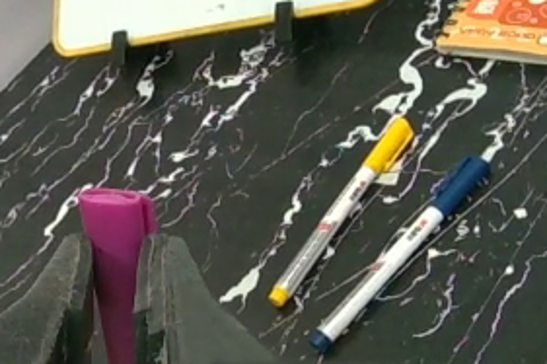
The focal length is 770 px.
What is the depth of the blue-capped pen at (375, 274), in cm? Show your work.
True size ≈ 14.1 cm
Edge pixels: (311, 344), (485, 158)
Size in pixels = √((485 − 311)² + (344 − 158)²) = 255 px
Distance from the camera = focal length × true size ÷ size in pixels = 770 × 14.1 ÷ 255 = 42.6 cm
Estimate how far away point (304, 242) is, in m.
0.449
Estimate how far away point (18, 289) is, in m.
0.534
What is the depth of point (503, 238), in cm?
39.2
